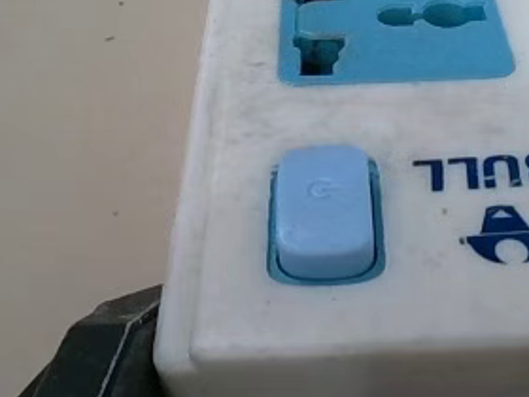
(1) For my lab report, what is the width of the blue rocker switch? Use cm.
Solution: Something like 1.1 cm.
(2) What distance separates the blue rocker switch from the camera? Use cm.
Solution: 7.8 cm.
